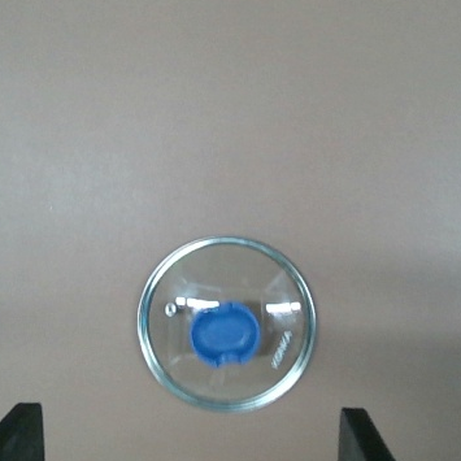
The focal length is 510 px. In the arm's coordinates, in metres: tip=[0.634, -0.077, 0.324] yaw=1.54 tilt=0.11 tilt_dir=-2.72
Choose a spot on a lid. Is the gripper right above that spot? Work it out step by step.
Lid: at (227, 340)
Where the gripper would land: (227, 318)
Error right in the image ≈ 0.000 m
Error up in the image ≈ -0.020 m
Image right, in the arm's axes = (cos(yaw), sin(yaw)) = (cos(1.54), sin(1.54)) = (0.031, 1.000)
Image up, in the arm's axes = (-sin(yaw), cos(yaw)) = (-1.000, 0.031)
Move = error right × image right + error up × image up = 0.000 × (0.031, 1.000) + (-0.020) × (-1.000, 0.031) = (0.020, -0.001) m
Target = tip + move = (0.634, -0.077) + (0.020, -0.001) = (0.654, -0.078) m
Distance to move = √(0.020² + (-0.001)²) = 0.02002 m
Lined up (within 0.02 m)? 0.02002 ≥ 0.02, so no
